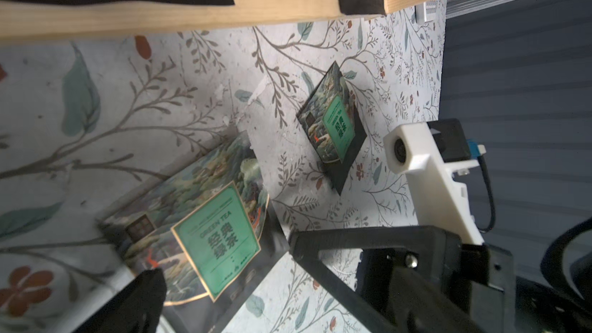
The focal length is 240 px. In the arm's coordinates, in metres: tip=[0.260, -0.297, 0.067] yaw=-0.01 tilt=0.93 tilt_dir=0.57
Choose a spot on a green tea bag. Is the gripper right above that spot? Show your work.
Green tea bag: at (191, 227)
Spot straight below the gripper: (209, 247)
Gap right in the picture: about -0.010 m
Gap up in the picture: about 0.013 m
Picture right, in the arm's axes = (cos(yaw), sin(yaw)) = (cos(-0.01), sin(-0.01)) = (1.000, -0.010)
Picture up, in the arm's axes = (-sin(yaw), cos(yaw)) = (0.010, 1.000)
Move = gap right * picture right + gap up * picture up = -0.010 * (1.000, -0.010) + 0.013 * (0.010, 1.000) = (-0.010, 0.013) m
New position = tip + move = (0.260, -0.297) + (-0.010, 0.013) = (0.250, -0.284) m
Distance to move = sqrt((-0.010)^2 + 0.013^2) = 0.016 m
Lined up (within 0.02 m)? 0.016 < 0.02, so yes
